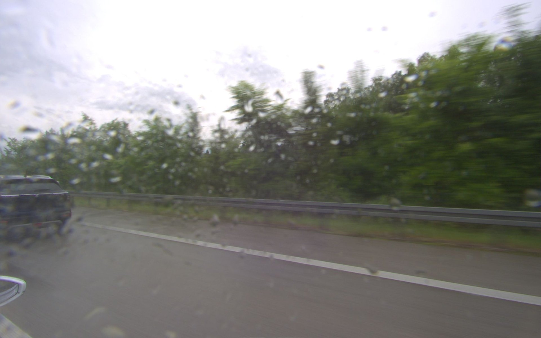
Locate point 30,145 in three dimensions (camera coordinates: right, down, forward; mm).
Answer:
(-25368, -2911, 29148)

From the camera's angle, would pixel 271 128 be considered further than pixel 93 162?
No

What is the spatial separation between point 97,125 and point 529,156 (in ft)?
80.0

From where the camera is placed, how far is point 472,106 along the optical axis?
8273mm

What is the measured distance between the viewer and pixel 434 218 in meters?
6.50

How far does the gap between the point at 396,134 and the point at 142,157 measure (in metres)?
14.9

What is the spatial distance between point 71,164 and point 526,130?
1147 inches

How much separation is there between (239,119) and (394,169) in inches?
274

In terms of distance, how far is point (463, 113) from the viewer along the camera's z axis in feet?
30.2

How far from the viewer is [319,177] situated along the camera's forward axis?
12.0 metres

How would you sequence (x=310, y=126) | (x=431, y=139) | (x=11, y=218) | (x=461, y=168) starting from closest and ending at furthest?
(x=11, y=218), (x=461, y=168), (x=431, y=139), (x=310, y=126)

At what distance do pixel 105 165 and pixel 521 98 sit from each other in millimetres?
22443

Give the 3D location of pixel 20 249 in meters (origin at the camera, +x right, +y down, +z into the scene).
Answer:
(-4.81, 1.38, 5.32)

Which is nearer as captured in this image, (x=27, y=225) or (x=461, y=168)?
(x=27, y=225)

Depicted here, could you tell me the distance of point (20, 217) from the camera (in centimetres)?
538

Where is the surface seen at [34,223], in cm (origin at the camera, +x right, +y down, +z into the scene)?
(-472, 95, 552)

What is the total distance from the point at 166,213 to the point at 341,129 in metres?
7.93

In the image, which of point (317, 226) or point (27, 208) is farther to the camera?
point (317, 226)

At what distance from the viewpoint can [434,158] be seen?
911 cm

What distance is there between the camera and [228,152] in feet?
43.1

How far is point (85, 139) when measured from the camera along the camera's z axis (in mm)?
20410

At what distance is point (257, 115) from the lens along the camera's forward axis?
1256 cm

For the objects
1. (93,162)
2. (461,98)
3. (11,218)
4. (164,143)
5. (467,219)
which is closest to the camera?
(11,218)
